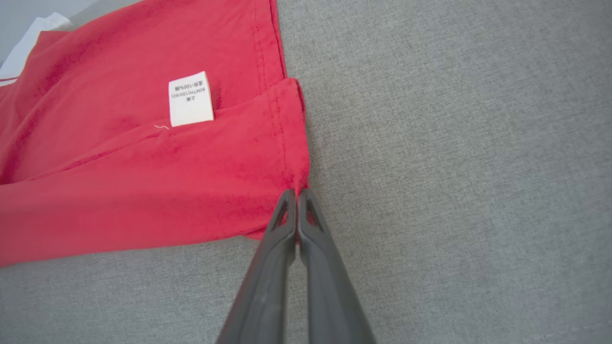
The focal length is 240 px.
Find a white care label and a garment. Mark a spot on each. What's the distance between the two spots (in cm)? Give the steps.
White care label: pixel (188, 89), depth ≈ 14.8 cm
Garment: pixel (120, 182), depth ≈ 15.3 cm
Difference in the image plane ≈ 7.7 cm
Depth difference = 15.3 - 14.8 = 0.5 cm
Total distance = √(difference in the image plane² + depth difference²) = √(7.7² + 0.5²) = 7.7 cm
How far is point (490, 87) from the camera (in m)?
0.129
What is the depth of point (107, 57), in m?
0.190
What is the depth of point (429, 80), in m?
0.137
